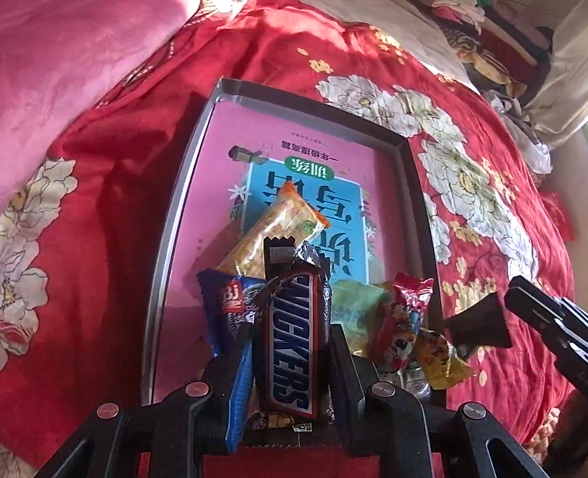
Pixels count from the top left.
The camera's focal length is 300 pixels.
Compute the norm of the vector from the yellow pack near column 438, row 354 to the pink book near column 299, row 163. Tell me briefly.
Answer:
About 0.207 meters.
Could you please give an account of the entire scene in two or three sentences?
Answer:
A rectangular tray with a grey rim lies on red fabric decorated with pale flowers, and inside it are a pink and blue book with Chinese text and several wrapped snacks. The black jaws of a gripper enter from the bottom edge and hold a Snickers bar upright. Pink fabric is visible at the upper left, and folded cloth items appear at the upper right.
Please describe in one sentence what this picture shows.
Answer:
A black gripper holds a Snickers bar above a grey-rimmed tray containing other wrapped snacks and a pink book, all resting on red floral fabric.
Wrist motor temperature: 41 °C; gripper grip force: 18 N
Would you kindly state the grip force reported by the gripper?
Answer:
The reported grip force is 18 N.
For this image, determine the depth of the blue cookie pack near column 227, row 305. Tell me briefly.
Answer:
Somewhere near 0.153 meters.
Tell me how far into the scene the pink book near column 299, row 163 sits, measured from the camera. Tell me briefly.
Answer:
I'd say 0.285 meters.
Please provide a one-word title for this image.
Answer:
Snacks
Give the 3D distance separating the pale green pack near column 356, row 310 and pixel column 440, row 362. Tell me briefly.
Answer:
It comes to 0.073 meters.
